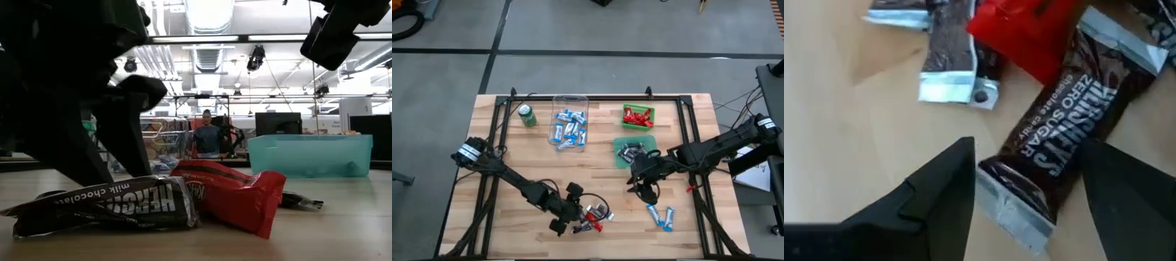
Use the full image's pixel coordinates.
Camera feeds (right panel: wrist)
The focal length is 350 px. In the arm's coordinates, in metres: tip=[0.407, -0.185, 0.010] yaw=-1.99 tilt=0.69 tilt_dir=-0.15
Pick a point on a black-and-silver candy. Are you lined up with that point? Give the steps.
Black-and-silver candy: at (1065, 132)
Where the gripper would land if it went straight down: (1030, 152)
Gap right in the image ≈ 0.011 m
Gap up in the image ≈ 0.006 m
Image right, in the arm's axes = (cos(yaw), sin(yaw)) = (cos(-1.99), sin(-1.99)) = (-0.407, -0.913)
Image up, in the arm's axes = (-sin(yaw), cos(yaw)) = (0.913, -0.407)
Move = gap right × image right + gap up × image up = 0.011 × (-0.407, -0.913) + 0.006 × (0.913, -0.407) = (0.001, -0.012) m
New position = tip + move = (0.407, -0.185) + (0.001, -0.012) = (0.408, -0.197) m
Length of the move = √(0.001² + (-0.012)²) = 0.012 m
Lined up (within 0.02 m)? 0.012 < 0.02, so yes
